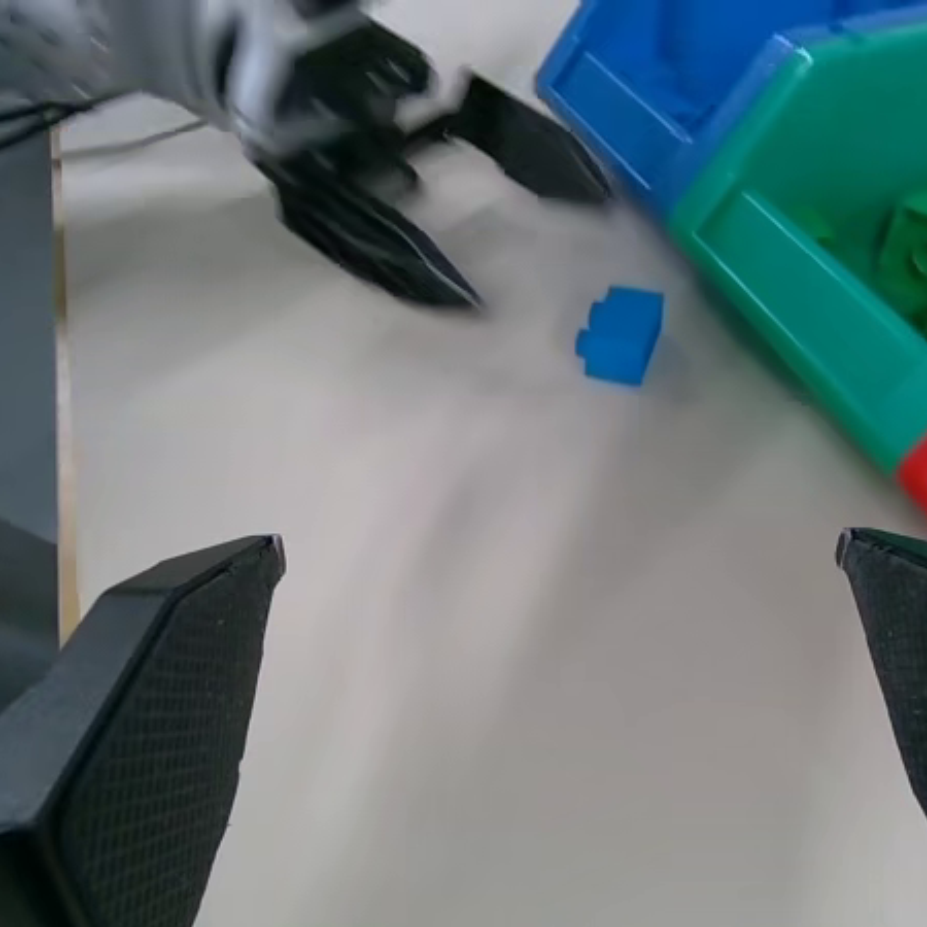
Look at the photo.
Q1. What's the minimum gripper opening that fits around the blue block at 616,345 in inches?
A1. 0.9 in.

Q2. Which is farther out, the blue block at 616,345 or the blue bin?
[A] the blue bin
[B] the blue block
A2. [A]

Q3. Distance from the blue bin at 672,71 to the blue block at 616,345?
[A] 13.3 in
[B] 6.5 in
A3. [B]

